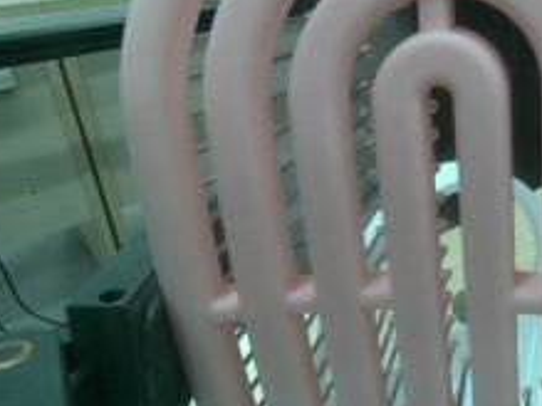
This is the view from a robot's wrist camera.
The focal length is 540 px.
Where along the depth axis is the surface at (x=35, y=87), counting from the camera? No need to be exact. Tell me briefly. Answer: Approximately 1.18 m.
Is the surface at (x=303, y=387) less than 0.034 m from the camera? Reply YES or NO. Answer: NO.
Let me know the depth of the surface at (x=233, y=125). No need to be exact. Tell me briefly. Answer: Approximately 0.07 m.
